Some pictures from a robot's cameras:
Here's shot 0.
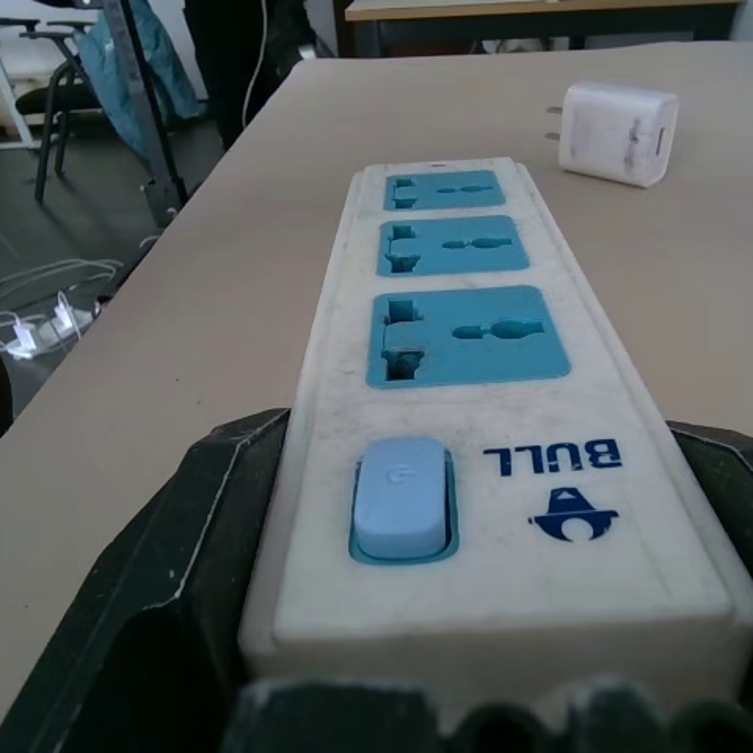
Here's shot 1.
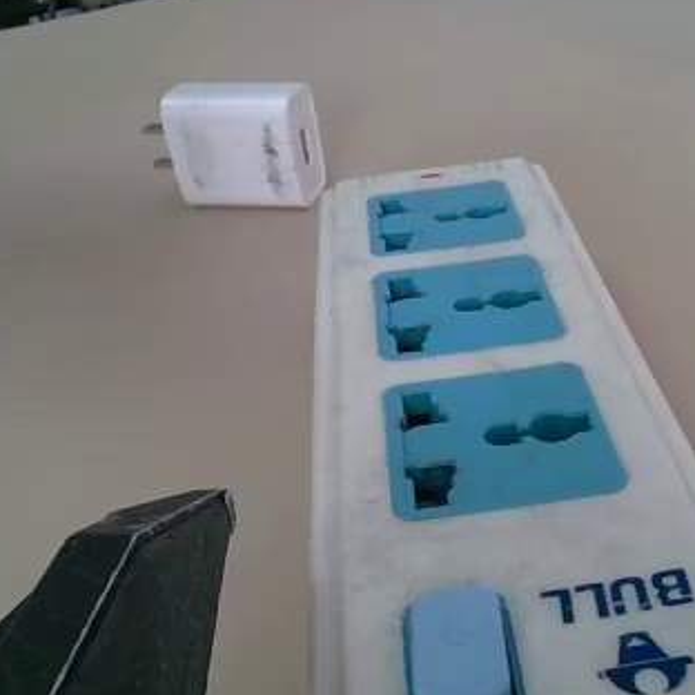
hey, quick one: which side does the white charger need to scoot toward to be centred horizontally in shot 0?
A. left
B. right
A
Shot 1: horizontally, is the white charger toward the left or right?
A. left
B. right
A
